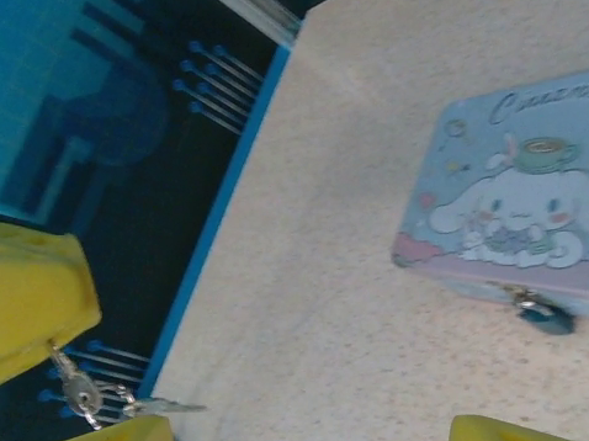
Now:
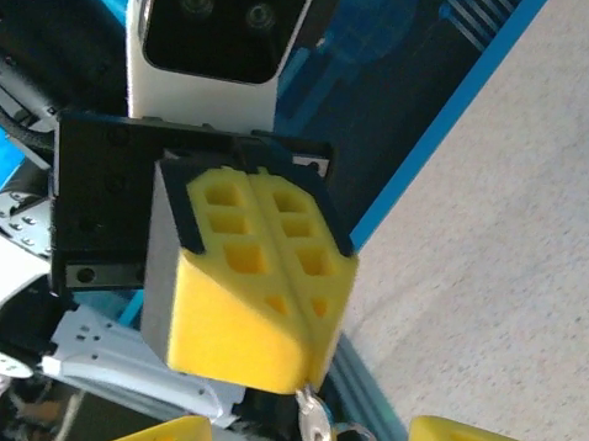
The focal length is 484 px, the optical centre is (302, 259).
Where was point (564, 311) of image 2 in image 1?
[337, 341]
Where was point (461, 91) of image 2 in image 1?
[231, 172]
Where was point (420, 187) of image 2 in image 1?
[212, 266]
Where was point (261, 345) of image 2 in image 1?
moved
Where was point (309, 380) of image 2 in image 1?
moved
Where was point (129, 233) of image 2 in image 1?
moved
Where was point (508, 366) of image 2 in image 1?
[307, 409]
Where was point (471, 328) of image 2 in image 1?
[273, 384]
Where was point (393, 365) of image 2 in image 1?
out of view
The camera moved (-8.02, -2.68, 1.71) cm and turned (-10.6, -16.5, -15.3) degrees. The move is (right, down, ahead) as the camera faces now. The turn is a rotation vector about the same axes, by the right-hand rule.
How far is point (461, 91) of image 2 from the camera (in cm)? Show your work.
Match in image 1: (231, 172)
Lens distortion: small
Corrected for the turn = (231, 172) rotated by (10.6, 16.5, 15.3) degrees = (410, 77)
Parallax in x = 410 − 461 = -51 px
Pixels from centre = 410 − 302 = 108 px
Depth = (focal length × move right − pixels from centre × move ahead) ÷ parallax = (484 × (-8.02) − 108 × 1.71) ÷ (-51) = (-3881.68 − 184.68) ÷ (-51) = -4066.36 ÷ (-51) = 79.7 cm
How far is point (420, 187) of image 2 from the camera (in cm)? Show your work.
Match in image 1: (212, 266)
Lens distortion: small
Corrected for the turn = (212, 266) rotated by (10.6, 16.5, 15.3) degrees = (364, 171)
Parallax in x = 364 − 420 = -56 px
Pixels from centre = 364 − 302 = 62 px
Depth = (focal length × move right − pixels from centre × move ahead) ÷ parallax = (484 × (-8.02) − 62 × 1.71) ÷ (-56) = (-3881.68 − 106.02) ÷ (-56) = -3987.7 ÷ (-56) = 71.2 cm
